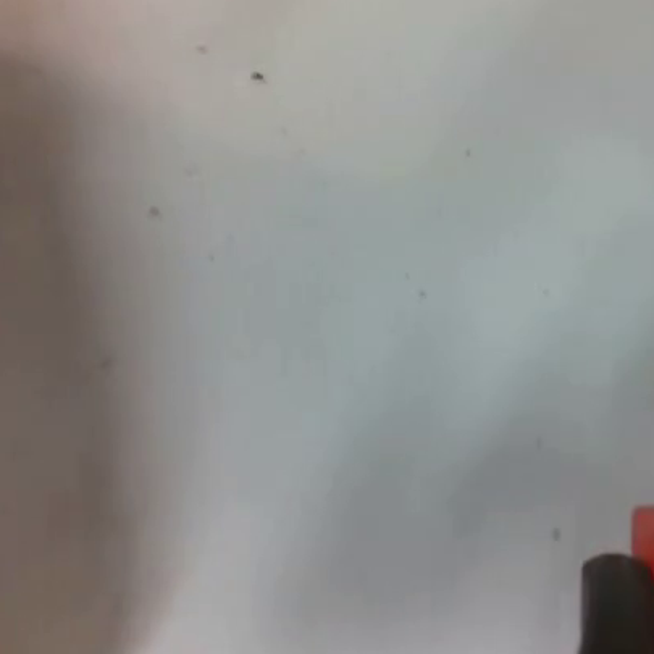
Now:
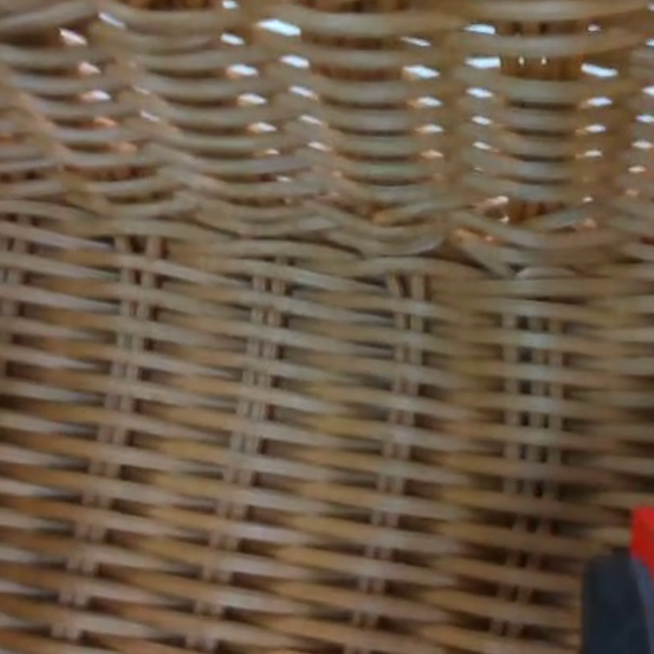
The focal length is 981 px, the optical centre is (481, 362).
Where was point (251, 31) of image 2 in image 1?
out of view
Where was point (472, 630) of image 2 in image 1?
out of view
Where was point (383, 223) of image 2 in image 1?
out of view
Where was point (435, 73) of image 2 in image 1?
out of view
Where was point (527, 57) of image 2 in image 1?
out of view
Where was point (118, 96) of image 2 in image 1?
out of view
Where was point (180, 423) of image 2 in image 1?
out of view
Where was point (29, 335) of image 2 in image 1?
out of view
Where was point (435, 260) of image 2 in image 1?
out of view
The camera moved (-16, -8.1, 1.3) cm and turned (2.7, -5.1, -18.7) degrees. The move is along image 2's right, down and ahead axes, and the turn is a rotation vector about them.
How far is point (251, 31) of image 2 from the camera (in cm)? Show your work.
In image 1: out of view, so can't triangulate
Estimated depth ~ 13.8 cm
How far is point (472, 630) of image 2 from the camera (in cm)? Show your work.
In image 1: out of view, so can't triangulate
Estimated depth ~ 16.1 cm
